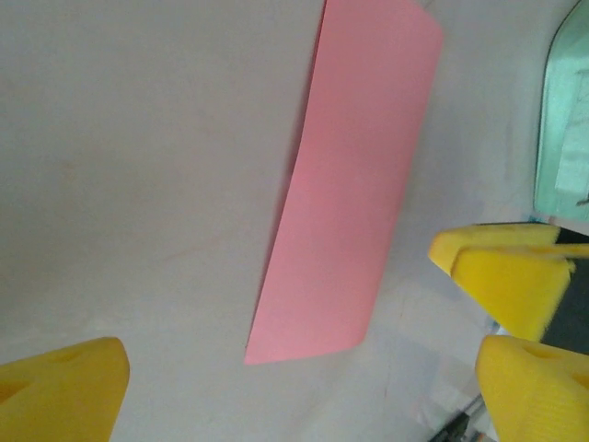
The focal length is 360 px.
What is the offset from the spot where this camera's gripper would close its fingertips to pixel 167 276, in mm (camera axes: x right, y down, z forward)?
(-49, -14, 41)

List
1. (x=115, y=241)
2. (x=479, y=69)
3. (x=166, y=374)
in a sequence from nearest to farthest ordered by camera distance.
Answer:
(x=115, y=241) < (x=166, y=374) < (x=479, y=69)

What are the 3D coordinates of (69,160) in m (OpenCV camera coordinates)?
(-0.065, -0.017, 0.103)

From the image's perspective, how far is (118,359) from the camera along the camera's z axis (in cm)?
9.1

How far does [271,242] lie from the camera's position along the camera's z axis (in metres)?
0.167

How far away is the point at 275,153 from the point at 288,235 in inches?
1.59

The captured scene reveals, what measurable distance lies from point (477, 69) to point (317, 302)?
20.9 cm

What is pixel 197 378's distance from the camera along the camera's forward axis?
0.157 metres

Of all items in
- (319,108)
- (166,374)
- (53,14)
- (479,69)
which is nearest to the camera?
(53,14)

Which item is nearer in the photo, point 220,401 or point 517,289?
point 517,289

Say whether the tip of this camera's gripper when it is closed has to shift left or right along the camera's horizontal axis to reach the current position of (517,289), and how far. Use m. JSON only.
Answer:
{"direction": "right", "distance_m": 0.079}

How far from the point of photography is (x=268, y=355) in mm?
186

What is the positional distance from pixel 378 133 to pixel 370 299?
110 millimetres

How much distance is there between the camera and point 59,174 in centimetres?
10.2

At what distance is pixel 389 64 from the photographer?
0.632ft

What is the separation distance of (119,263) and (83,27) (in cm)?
7.1

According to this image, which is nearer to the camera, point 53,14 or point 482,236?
point 53,14

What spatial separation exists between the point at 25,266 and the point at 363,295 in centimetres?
18.4

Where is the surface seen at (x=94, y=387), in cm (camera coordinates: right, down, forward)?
(-4.5, 3.8, 8.1)

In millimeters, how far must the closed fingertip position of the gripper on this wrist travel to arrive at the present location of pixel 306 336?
116

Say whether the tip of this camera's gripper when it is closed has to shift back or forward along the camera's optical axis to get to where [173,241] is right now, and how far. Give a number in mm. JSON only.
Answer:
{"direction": "forward", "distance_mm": 39}

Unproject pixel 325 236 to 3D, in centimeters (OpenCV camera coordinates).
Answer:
(1.6, 0.8, 19.3)

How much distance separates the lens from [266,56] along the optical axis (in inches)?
5.47

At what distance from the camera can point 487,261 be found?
5.48 inches

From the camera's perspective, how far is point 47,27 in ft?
0.301

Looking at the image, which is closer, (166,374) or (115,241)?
(115,241)

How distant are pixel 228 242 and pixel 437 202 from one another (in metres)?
0.189
